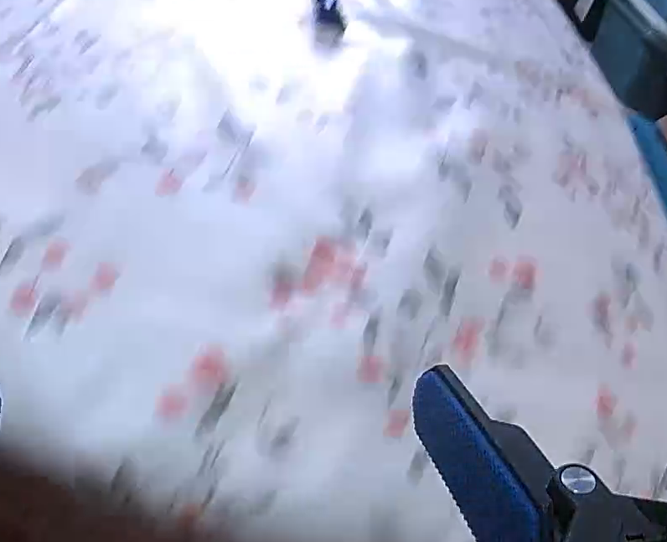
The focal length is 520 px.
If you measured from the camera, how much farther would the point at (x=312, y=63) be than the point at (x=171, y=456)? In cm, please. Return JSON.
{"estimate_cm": 17.1}

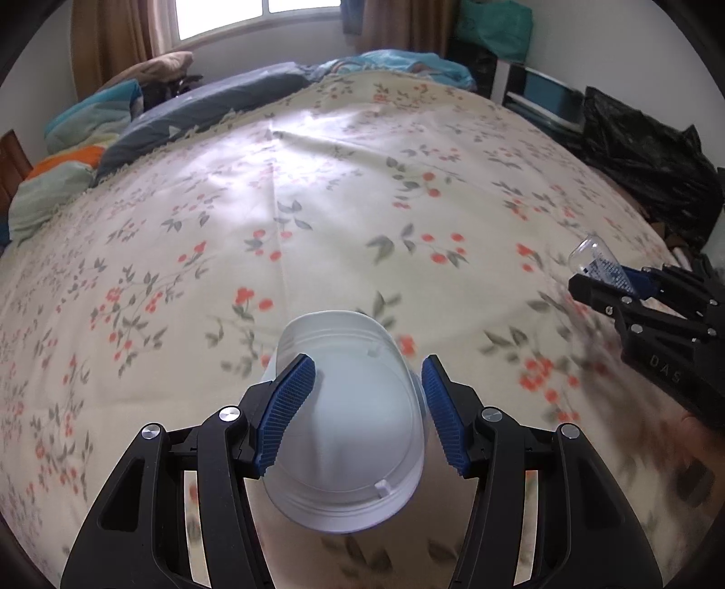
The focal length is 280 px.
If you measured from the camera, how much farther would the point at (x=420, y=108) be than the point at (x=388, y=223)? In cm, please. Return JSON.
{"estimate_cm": 22.3}

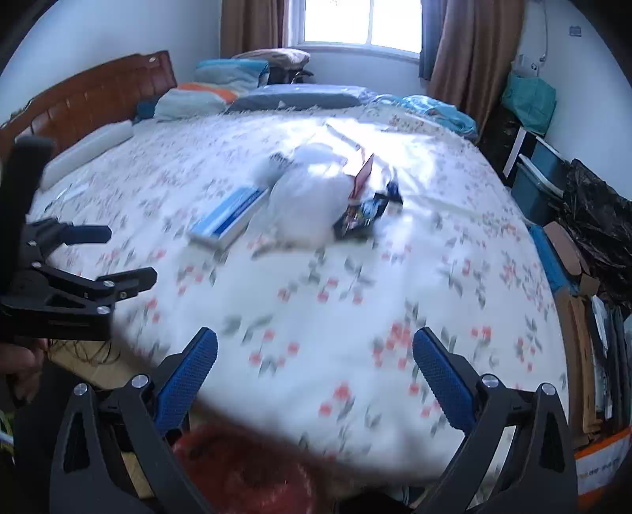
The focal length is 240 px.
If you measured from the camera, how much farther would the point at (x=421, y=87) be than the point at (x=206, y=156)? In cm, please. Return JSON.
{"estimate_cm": 93.5}

